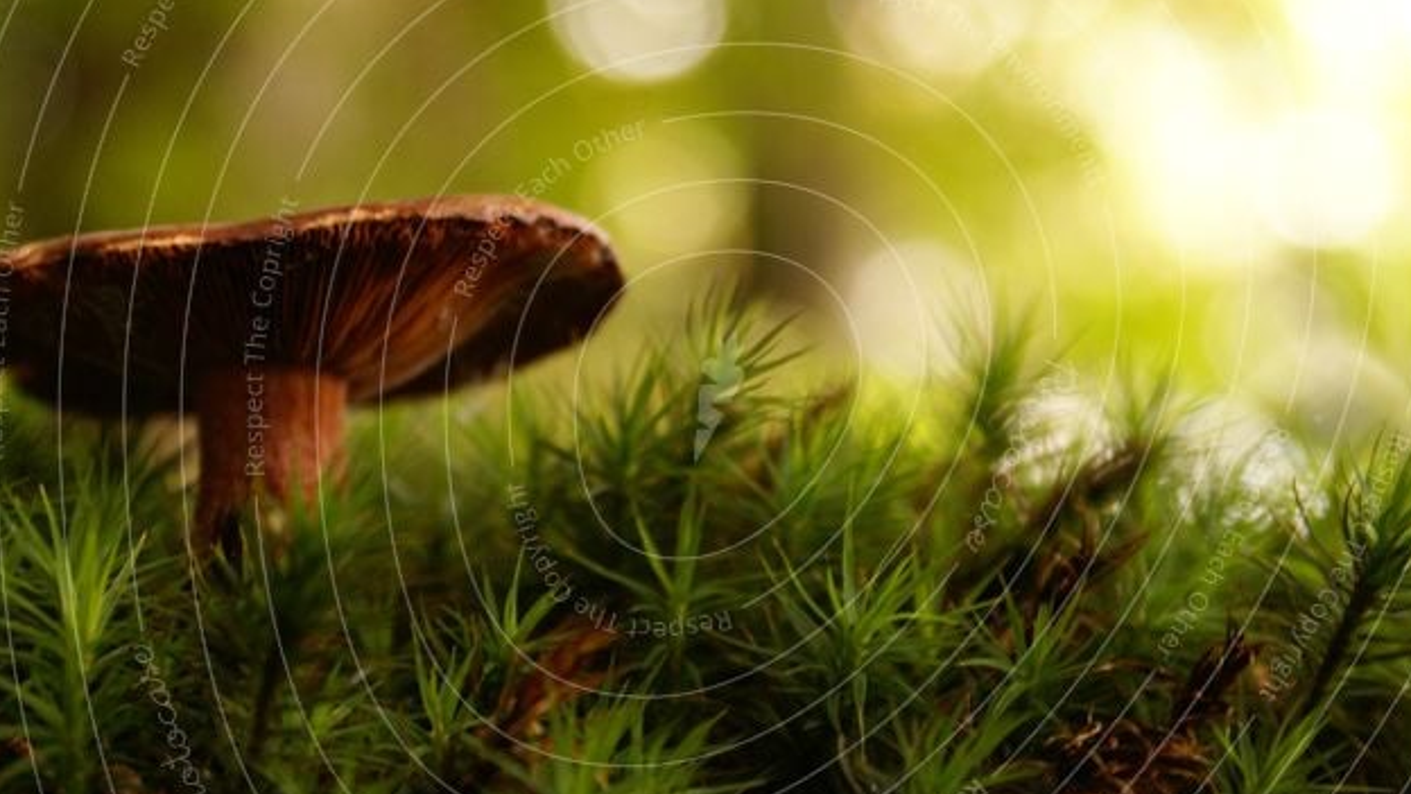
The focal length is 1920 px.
Quick one: is the mushroom stem under 0.03m wide?
=> Yes
